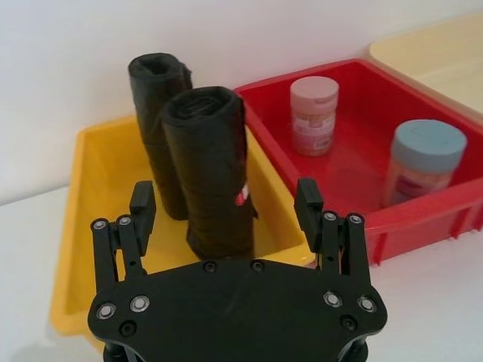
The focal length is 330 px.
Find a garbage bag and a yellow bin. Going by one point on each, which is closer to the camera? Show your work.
Garbage bag: pixel (204, 117), depth ≈ 18.2 cm
Yellow bin: pixel (111, 160), depth ≈ 39.6 cm
Comparison: 18.2 < 39.6
Closer to the camera: garbage bag
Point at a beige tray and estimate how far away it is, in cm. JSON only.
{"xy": [438, 58], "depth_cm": 49.7}
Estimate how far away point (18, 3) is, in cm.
28.2
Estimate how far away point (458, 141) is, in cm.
25.6
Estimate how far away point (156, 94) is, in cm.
24.7
